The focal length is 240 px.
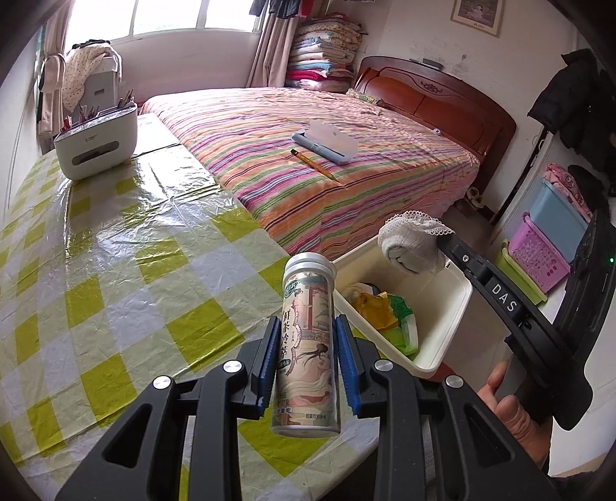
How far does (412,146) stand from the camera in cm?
84.4

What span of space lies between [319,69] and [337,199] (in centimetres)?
239.1

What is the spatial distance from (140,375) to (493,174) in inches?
93.97

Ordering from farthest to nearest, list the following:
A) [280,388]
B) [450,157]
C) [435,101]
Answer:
1. [435,101]
2. [450,157]
3. [280,388]

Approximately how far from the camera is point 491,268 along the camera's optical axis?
0.355 feet

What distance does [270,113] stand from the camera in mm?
715

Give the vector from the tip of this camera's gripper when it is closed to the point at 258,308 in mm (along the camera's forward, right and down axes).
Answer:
(93, -48, 11)

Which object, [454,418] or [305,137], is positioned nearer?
[454,418]

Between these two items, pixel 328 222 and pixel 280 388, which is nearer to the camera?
pixel 280 388

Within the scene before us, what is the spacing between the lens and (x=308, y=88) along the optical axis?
205.3 centimetres

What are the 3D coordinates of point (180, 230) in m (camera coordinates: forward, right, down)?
(0.272, -0.165, -0.040)

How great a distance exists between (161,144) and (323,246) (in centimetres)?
47.2

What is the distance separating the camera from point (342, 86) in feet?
6.812

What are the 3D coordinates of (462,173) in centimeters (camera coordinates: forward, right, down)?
(106.1, 87.5, -49.8)

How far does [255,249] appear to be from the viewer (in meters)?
0.277

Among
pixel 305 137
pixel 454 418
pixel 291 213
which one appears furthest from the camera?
pixel 305 137

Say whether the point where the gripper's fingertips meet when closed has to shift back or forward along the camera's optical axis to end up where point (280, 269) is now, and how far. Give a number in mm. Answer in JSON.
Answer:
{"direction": "forward", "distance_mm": 133}

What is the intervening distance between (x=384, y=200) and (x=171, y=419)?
60.6 cm

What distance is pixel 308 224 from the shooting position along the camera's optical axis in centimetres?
38.1

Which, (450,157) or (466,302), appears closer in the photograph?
(466,302)

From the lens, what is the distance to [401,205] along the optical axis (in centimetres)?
66.4

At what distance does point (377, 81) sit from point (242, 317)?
2.609 metres

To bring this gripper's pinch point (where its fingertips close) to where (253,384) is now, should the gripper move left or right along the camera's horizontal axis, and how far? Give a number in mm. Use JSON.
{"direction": "left", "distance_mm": 18}

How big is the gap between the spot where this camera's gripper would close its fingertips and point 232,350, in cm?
9.8

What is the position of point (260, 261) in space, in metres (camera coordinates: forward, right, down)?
(0.266, -0.054, 0.000)

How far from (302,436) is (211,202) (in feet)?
1.069

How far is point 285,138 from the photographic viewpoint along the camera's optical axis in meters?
0.535
